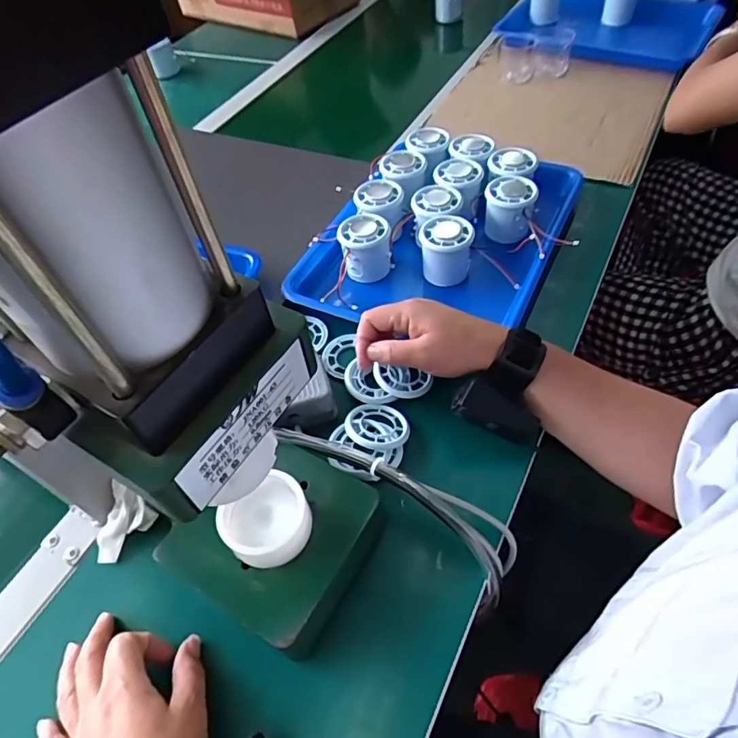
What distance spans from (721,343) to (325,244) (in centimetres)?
60.8

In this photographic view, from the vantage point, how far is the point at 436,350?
0.427 m

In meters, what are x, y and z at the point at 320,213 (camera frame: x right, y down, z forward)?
(-0.083, -0.264, 0.887)

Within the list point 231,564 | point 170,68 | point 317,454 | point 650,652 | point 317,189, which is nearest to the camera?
point 650,652

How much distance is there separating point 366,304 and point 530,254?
0.634ft

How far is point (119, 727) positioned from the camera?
0.984 feet

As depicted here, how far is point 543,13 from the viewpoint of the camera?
1.063 meters

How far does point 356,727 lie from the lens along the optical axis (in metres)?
0.349

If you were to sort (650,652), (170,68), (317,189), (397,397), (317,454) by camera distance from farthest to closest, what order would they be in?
(170,68), (317,189), (397,397), (317,454), (650,652)

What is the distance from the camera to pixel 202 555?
0.370 meters

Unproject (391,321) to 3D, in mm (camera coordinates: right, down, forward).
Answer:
(20, -41, 450)

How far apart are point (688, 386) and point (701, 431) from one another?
0.502 metres

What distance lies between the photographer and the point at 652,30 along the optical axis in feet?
3.536

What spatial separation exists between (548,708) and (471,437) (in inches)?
8.24

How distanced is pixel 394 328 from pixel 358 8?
3.754 feet

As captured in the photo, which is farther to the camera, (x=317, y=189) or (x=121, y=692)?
(x=317, y=189)

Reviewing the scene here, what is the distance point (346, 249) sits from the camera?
576 mm

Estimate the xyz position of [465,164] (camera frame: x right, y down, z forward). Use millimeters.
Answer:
(120, -253, 647)

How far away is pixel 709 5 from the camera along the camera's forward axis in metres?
1.082

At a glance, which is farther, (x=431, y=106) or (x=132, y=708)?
(x=431, y=106)

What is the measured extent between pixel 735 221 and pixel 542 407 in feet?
2.724

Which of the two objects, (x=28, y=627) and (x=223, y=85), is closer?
(x=28, y=627)

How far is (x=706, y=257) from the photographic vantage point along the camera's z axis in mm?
1011
